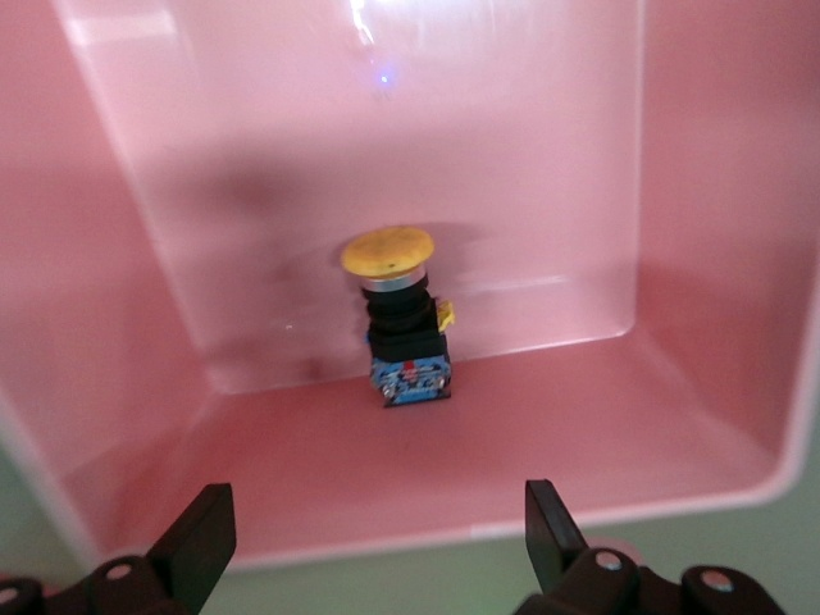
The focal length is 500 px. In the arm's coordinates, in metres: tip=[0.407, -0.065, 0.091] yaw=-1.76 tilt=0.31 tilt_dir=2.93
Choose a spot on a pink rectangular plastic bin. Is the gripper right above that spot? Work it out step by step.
Pink rectangular plastic bin: pixel (605, 160)
Going straight down, the gripper lands at: (388, 376)
Offset right in the image ≈ 0.095 m
Offset up in the image ≈ 0.093 m
Image right, in the arm's axes = (cos(yaw), sin(yaw)) = (cos(-1.76), sin(-1.76)) = (-0.188, -0.982)
Image up, in the arm's axes = (-sin(yaw), cos(yaw)) = (0.982, -0.188)
Move = offset right × image right + offset up × image up = 0.095 × (-0.188, -0.982) + 0.093 × (0.982, -0.188) = (0.073, -0.111) m
Target = tip + move = (0.407, -0.065) + (0.073, -0.111) = (0.480, -0.176) m
Distance to move = √(0.073² + (-0.111)²) = 0.133 m
Lined up (within 0.02 m)? 0.133 ≥ 0.02, so no
